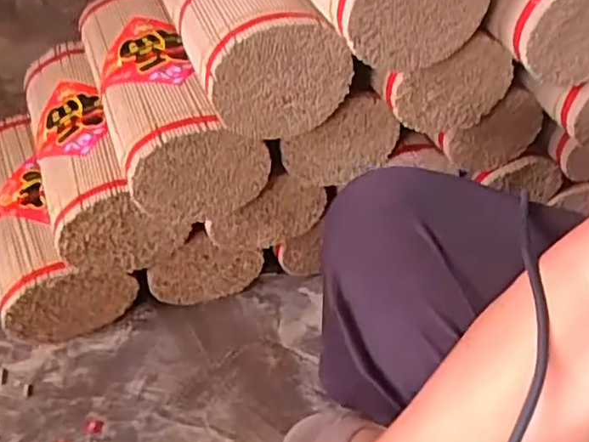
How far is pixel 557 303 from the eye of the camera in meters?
0.280

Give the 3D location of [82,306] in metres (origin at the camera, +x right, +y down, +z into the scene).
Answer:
(-0.251, 0.101, 0.808)

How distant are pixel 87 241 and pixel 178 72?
21.1cm

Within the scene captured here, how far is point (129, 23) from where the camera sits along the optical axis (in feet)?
2.618

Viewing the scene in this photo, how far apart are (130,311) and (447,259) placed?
0.603m

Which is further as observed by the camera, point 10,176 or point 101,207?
point 10,176

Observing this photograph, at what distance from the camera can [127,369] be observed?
805mm

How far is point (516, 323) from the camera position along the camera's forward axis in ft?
0.970

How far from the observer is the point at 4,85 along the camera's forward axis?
1206mm

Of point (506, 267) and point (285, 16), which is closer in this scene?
point (506, 267)

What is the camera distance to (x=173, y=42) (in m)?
0.769

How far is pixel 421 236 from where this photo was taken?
344mm

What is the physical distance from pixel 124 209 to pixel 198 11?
0.760 ft

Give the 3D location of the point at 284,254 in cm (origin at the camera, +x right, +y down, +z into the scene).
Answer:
(-1.2, 4.4, 87.3)

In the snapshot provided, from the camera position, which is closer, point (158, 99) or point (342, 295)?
point (342, 295)

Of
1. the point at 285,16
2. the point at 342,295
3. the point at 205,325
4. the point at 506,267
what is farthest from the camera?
the point at 205,325

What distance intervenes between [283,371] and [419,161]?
31.0 centimetres

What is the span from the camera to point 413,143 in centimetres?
79.0

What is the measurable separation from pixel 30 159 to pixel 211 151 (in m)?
0.368

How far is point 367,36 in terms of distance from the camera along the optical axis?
0.556 metres

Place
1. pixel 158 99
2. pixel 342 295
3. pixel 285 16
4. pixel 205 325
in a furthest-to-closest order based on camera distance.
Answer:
pixel 205 325 → pixel 158 99 → pixel 285 16 → pixel 342 295

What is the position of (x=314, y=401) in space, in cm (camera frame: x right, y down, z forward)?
(2.5, 21.4, 77.7)

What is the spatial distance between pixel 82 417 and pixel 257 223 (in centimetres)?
29.0
